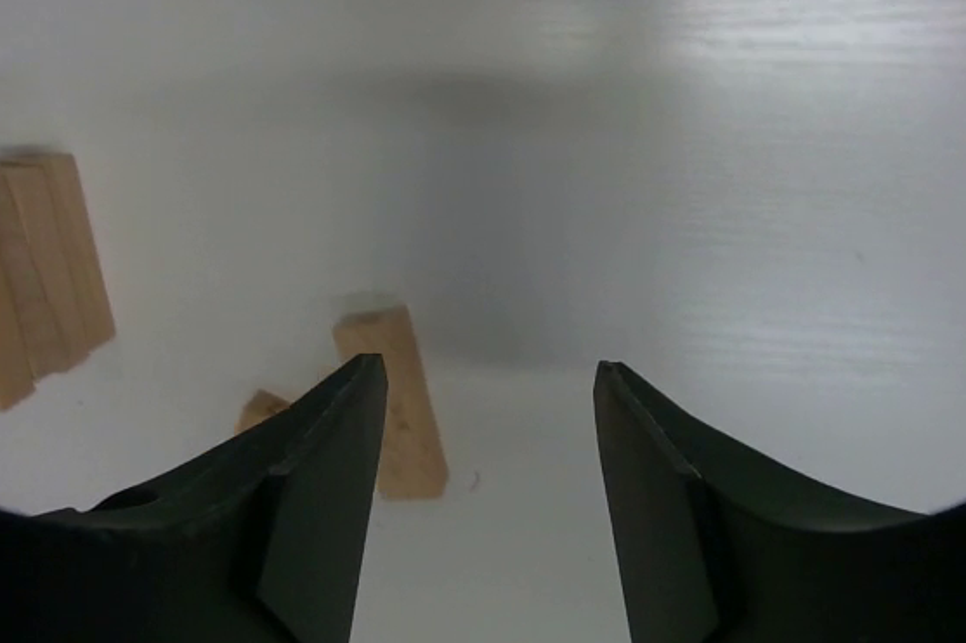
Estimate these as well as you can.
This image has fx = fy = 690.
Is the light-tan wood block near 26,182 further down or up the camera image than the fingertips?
Up.
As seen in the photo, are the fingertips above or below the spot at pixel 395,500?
Above.
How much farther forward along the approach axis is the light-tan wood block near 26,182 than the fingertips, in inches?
3.8 inches.
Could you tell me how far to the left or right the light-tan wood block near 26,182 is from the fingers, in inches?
Left 6.2 inches.
